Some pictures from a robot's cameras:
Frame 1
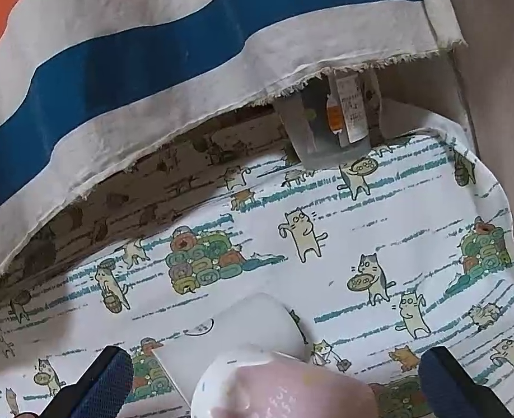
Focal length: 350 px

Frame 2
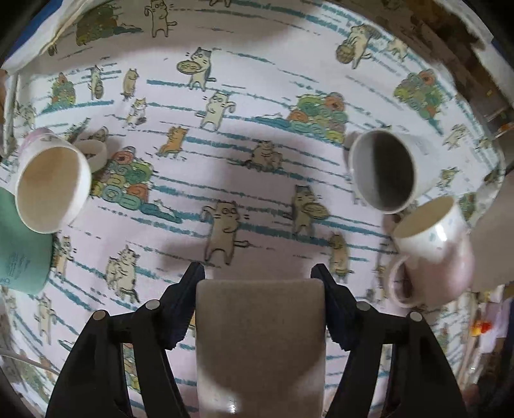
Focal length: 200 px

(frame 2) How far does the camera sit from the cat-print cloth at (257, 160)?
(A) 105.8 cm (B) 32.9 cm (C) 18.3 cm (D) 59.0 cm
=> C
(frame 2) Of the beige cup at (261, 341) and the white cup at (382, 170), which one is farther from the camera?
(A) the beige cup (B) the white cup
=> B
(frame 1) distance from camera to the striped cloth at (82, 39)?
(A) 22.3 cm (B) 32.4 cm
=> A
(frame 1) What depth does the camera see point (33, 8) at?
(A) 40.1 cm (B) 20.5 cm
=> B
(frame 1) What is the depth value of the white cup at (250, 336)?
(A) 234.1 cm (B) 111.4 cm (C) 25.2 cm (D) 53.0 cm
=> C
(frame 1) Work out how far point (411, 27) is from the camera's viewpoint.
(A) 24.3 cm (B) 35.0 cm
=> A
